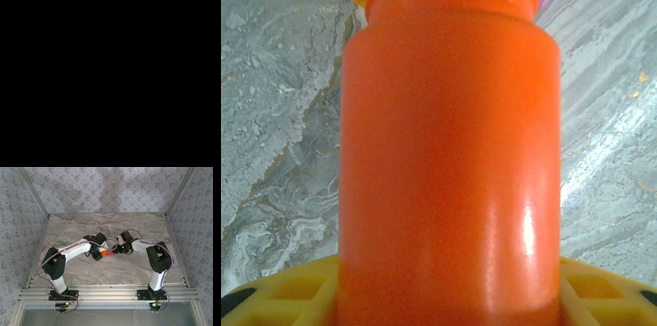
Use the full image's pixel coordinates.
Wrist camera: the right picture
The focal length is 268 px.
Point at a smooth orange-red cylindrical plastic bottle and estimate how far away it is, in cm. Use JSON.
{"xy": [449, 170], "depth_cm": 5.3}
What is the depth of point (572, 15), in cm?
11.6
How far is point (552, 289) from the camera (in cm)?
6.1
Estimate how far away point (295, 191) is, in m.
0.167
